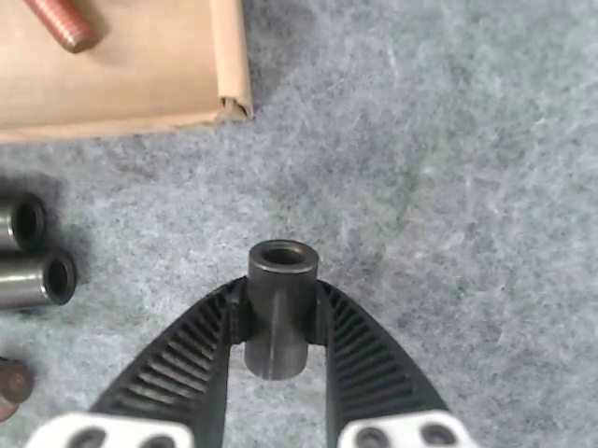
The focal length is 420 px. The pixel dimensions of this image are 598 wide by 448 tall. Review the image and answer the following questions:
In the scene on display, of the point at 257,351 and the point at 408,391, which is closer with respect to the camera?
the point at 408,391

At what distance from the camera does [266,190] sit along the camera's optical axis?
14.3 centimetres

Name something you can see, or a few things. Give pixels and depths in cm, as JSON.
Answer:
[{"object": "sleeve", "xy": [279, 308], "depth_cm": 11.3}]

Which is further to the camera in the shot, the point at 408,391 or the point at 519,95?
the point at 519,95

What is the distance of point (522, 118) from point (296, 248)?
0.275 ft

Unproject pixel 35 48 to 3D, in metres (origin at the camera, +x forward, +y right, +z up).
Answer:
(0.137, -0.084, 0.055)

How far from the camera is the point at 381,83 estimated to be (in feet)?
0.44

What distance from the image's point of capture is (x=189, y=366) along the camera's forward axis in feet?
0.30

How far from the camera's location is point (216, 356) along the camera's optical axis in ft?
0.32

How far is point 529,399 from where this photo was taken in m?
0.15

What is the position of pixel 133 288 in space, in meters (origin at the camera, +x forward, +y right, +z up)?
(0.151, -0.058, -0.025)

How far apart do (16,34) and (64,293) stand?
3.40 inches

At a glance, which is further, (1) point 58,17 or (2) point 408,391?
(1) point 58,17

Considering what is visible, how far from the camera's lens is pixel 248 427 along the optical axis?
0.16m

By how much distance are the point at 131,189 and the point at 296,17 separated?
0.08 meters

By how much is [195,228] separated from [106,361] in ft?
0.20

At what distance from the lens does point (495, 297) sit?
0.15m

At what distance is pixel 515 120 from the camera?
13.6cm
